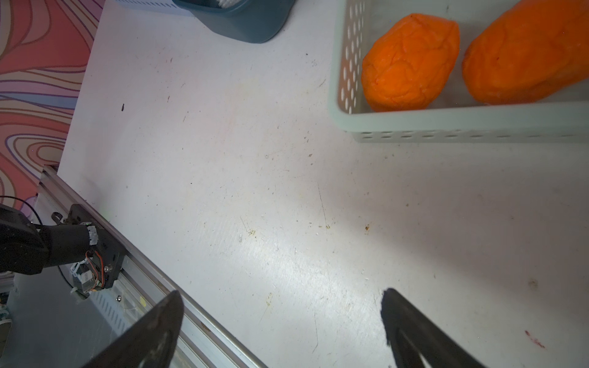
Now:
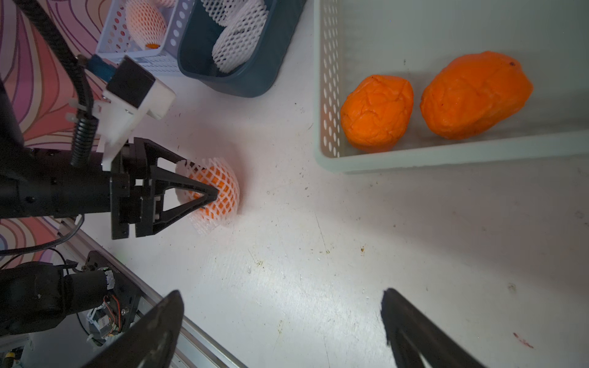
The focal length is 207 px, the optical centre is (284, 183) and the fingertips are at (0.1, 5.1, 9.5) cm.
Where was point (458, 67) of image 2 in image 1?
[528, 8]
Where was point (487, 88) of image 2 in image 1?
[565, 37]
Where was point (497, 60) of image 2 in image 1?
out of view
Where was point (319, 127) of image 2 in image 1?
[338, 76]
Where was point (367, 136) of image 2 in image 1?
[394, 94]
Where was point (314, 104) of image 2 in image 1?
[334, 46]
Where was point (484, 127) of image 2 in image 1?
[541, 94]
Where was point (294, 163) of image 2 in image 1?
[298, 125]
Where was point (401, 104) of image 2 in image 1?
[444, 54]
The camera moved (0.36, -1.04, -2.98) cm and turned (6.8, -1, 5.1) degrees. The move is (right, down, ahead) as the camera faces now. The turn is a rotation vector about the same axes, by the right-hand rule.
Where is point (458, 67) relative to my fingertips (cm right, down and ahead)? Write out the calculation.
In image 1: (528, 8)
Lens distortion: small
With the camera's turn undone = (528, 8) rotated by (-6.8, 1, -5.1) degrees = (499, 25)
Parallax in y = 25 - 67 = -42 px
Pixels from centre = 25 - 183 = -158 px
Depth = (focal length * move down - pixels from centre * move ahead) / parallax = (207 * (-1.04) - (-158) * (-2.98)) / (-42) = (-215.28 - 470.84) / (-42) = -686.12 / (-42) = 16.3 cm
Right of the camera: about 13.8 cm
Down from the camera: about -8.6 cm
Offset = (right, down, depth) - fingertips = (13.8, -8.6, 16.3) - (0.1, 5.1, 9.5) = (13.7, -13.7, 6.8) cm
Would the fingertips close on that exact spot? no
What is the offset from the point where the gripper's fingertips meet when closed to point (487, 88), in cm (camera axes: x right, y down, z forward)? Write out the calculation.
In image 1: (565, 37)
Lens distortion: small
With the camera's turn undone = (565, 37) rotated by (-6.8, 1, -5.1) degrees = (540, 46)
Parallax in x = 540 - 487 = 53 px
Pixels from centre = 540 - 284 = 256 px
Depth = (focal length * move right - pixels from centre * move ahead) / parallax = (207 * 0.36 - 256 * (-2.98)) / 53 = (74.52 - (-762.88)) / 53 = 837.4 / 53 = 15.8 cm
Right of the camera: about 15.6 cm
Down from the camera: about -6.8 cm
Offset = (right, down, depth) - fingertips = (15.6, -6.8, 15.8) - (0.1, 5.1, 9.5) = (15.5, -11.9, 6.3) cm
Would the fingertips close on that exact spot? no
